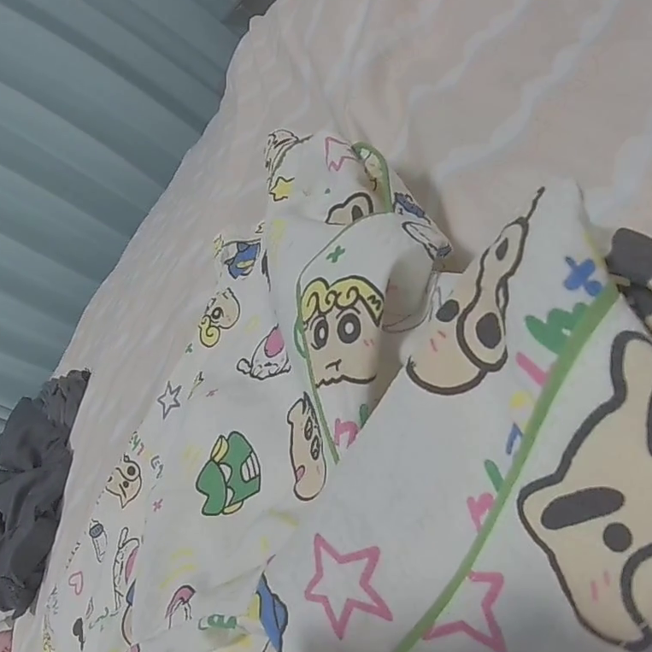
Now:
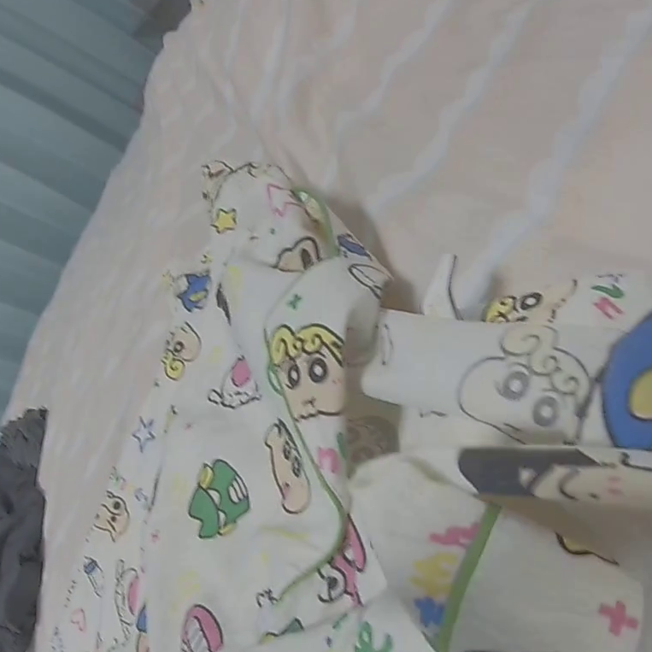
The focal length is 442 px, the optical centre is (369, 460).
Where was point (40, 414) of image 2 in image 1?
[83, 375]
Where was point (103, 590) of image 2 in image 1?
[104, 556]
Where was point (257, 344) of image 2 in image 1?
[290, 302]
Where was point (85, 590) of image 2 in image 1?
[86, 554]
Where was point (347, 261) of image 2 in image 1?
[401, 217]
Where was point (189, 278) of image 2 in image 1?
[239, 245]
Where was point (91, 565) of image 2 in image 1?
[97, 528]
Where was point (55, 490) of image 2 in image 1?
[82, 451]
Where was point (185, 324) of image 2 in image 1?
[228, 290]
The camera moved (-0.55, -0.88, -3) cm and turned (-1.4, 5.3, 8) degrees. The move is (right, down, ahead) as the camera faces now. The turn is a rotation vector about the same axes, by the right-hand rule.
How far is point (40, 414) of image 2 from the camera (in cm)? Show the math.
In image 1: (83, 375)
Lens distortion: too large to triangulate
Depth by eye ≈ 67.6 cm
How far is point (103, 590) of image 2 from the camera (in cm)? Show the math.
In image 1: (104, 556)
Lens distortion: too large to triangulate
Depth by eye ≈ 34.3 cm
